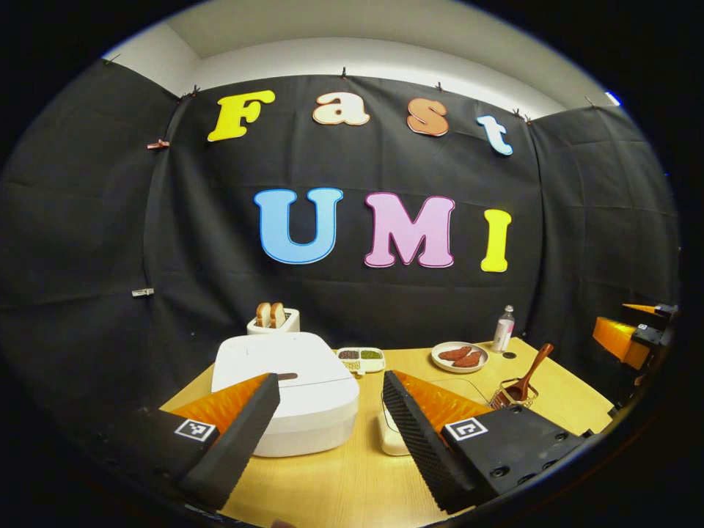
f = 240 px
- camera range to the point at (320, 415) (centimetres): 25.1
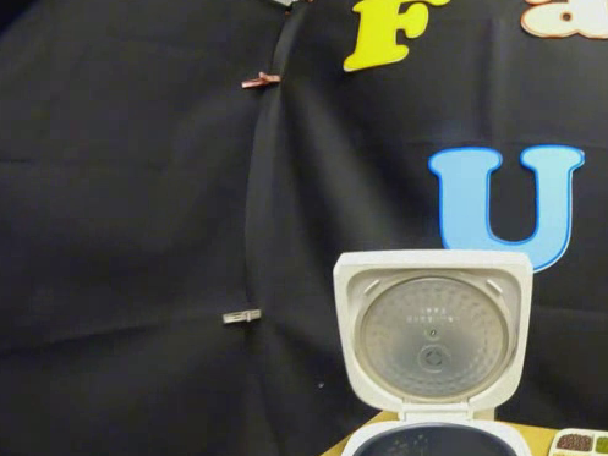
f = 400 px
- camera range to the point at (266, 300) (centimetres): 103.7
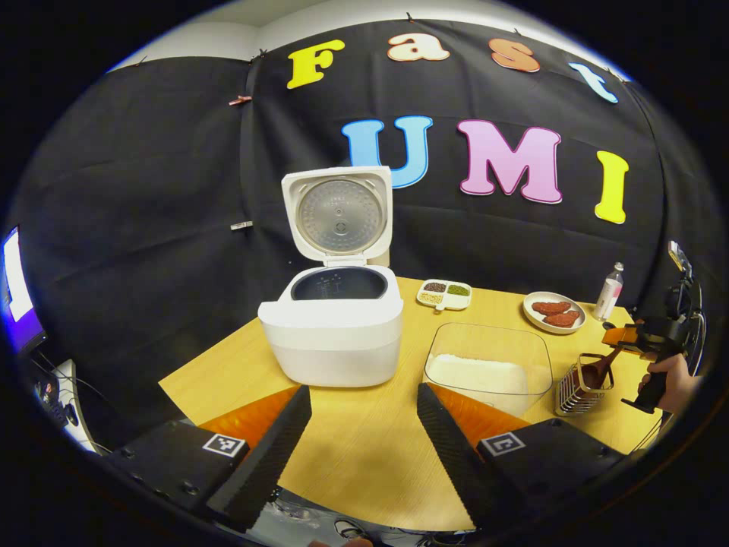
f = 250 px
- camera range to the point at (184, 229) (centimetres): 73.2
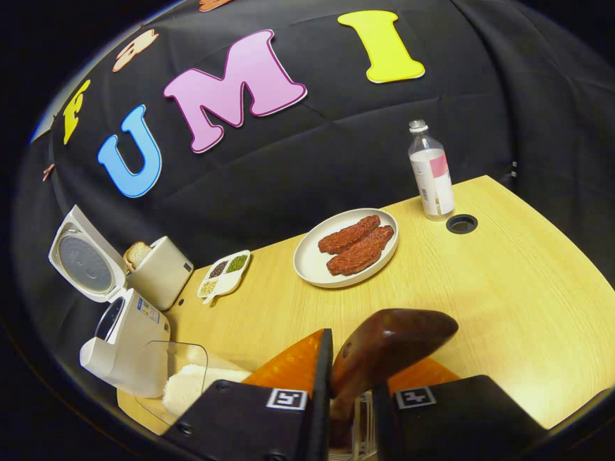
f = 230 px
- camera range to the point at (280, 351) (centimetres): 28.8
